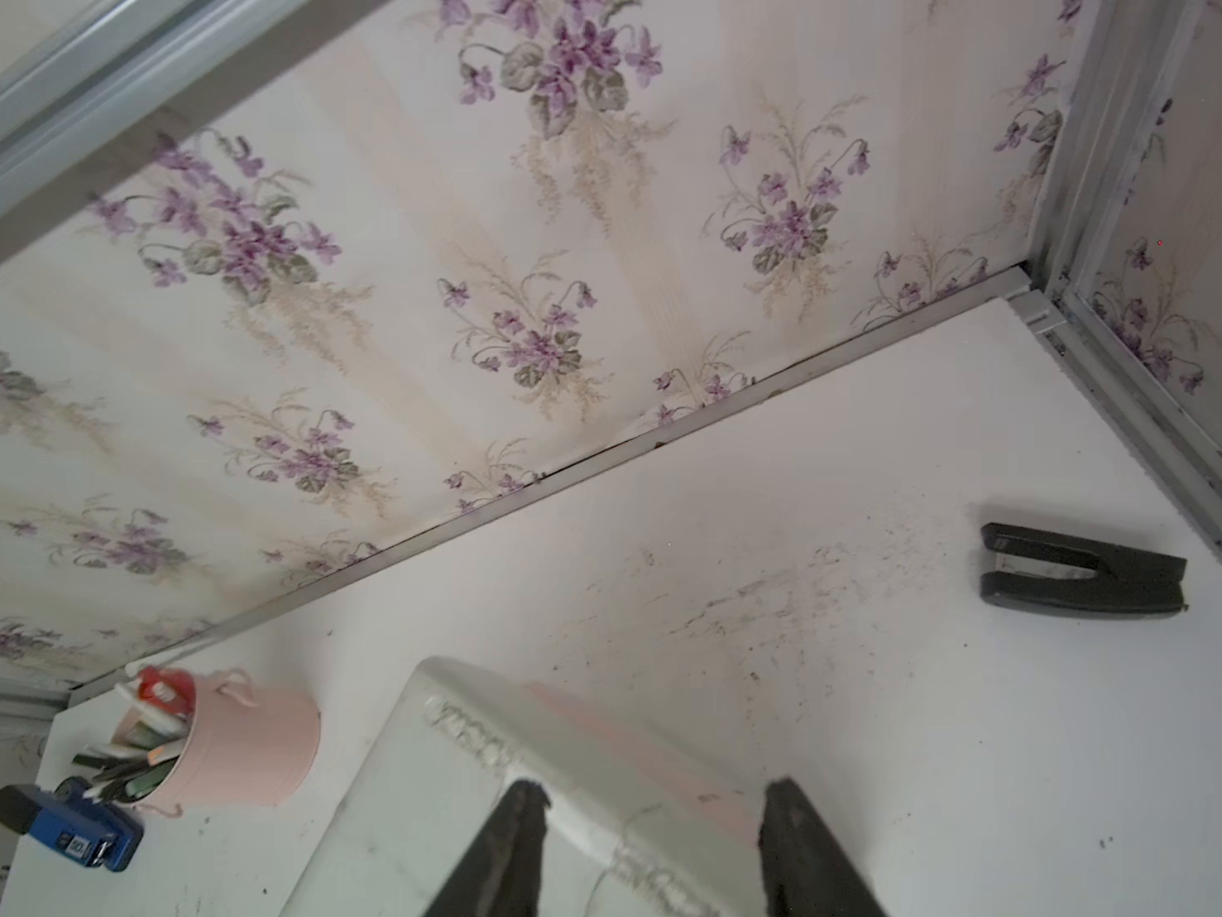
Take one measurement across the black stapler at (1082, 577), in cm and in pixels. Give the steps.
Actual size: about 4.4 cm
Edges: (1076, 615), (1089, 540)
Size in the image = sqrt((1089 - 1076)^2 + (615 - 540)^2) = 76 px
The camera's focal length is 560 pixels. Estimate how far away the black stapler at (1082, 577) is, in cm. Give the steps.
Depth = focal length * actual size / size in the image = 560 * 4.4 / 76 = 32.4 cm
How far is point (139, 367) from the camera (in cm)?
39.8
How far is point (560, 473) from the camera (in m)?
0.57
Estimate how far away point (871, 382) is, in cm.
47.8
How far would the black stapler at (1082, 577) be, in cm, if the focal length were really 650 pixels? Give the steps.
Depth = focal length * actual size / size in the image = 650 * 4.4 / 76 = 37.6 cm
